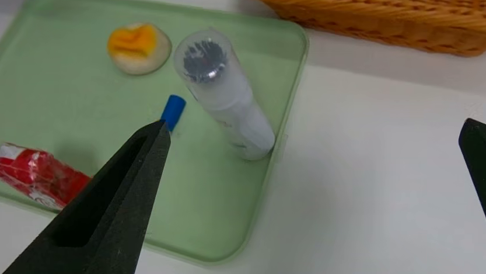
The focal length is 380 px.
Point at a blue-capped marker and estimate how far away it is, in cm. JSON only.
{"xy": [173, 111], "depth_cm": 39.1}
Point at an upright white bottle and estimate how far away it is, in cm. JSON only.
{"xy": [225, 93], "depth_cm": 25.3}
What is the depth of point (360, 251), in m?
0.327
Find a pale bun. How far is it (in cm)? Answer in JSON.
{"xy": [139, 48], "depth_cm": 40.3}
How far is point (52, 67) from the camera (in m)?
0.453
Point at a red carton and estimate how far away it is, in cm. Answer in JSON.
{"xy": [36, 174], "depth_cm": 29.6}
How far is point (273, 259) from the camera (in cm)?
33.4
